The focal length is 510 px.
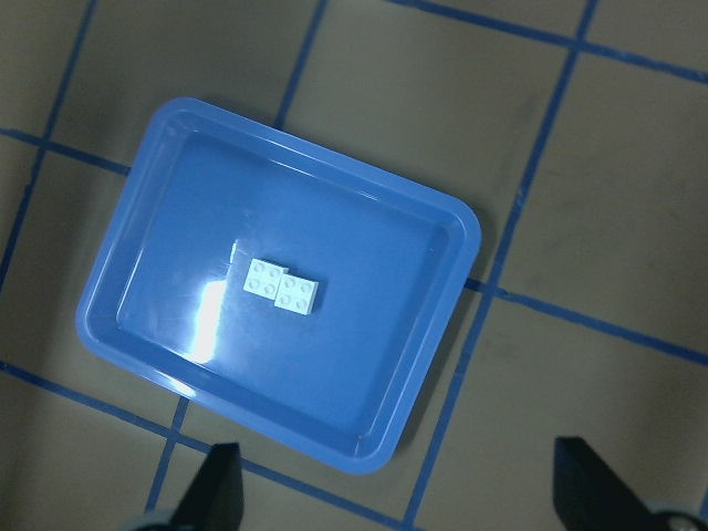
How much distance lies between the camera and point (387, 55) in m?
0.495

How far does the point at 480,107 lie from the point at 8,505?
2.096 feet

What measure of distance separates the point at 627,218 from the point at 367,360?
0.269 m

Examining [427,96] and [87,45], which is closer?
[427,96]

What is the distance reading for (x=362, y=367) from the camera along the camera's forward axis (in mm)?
492

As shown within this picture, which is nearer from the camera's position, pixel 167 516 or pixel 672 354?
pixel 672 354

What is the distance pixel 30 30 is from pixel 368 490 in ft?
1.964

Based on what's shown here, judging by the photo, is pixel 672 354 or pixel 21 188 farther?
pixel 21 188

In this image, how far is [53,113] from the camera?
1.795 ft

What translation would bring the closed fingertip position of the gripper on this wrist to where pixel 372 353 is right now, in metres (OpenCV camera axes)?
(0.003, 0.026, 0.331)

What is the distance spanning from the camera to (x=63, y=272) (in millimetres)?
541

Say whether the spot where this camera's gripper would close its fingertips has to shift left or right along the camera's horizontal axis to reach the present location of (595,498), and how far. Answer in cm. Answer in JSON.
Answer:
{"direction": "right", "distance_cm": 4.4}

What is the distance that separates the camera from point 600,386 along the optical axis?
1.515 ft

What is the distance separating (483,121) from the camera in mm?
481

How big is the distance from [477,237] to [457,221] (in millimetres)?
22

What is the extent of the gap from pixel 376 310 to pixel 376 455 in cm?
13.0

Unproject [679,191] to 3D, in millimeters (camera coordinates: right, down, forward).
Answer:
(287, -65, 454)

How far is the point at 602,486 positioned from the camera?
4.61 inches

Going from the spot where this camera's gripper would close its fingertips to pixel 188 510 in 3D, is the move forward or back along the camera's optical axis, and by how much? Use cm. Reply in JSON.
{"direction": "back", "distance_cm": 4.8}

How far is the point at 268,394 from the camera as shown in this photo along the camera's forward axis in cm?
50.5

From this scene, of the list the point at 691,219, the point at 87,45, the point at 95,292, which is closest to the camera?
the point at 691,219

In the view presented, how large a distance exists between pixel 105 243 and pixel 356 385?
279 mm

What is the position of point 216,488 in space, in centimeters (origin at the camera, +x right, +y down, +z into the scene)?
(-3.3, 5.3, 12.1)

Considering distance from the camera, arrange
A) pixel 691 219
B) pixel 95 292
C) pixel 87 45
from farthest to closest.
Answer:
pixel 87 45 > pixel 95 292 > pixel 691 219

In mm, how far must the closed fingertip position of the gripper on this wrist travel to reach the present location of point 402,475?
357

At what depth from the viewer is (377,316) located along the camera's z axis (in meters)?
0.491

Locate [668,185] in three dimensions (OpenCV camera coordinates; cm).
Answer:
(27.8, -7.1, 45.6)
